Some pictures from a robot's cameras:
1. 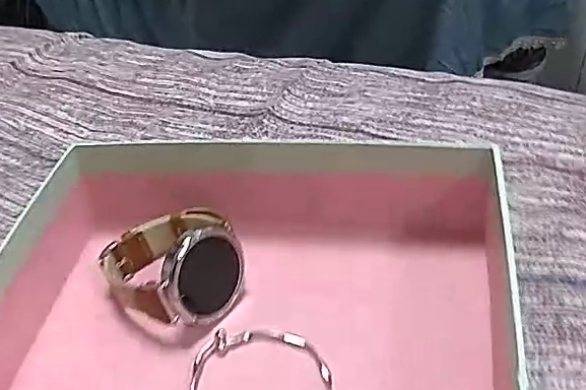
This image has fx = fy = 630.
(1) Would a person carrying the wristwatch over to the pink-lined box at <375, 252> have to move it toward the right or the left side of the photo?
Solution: right
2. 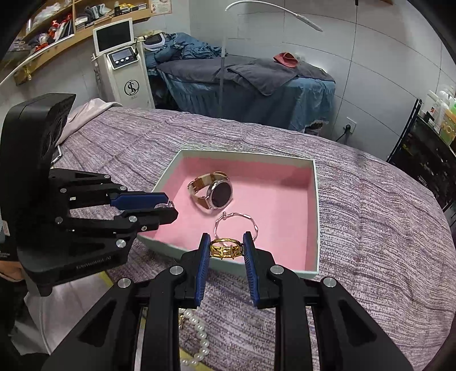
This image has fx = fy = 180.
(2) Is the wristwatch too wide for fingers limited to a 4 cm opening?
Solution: yes
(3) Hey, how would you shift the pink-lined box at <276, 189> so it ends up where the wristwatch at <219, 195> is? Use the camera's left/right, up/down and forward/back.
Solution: left 8.1 cm; down 0.7 cm; back 2.2 cm
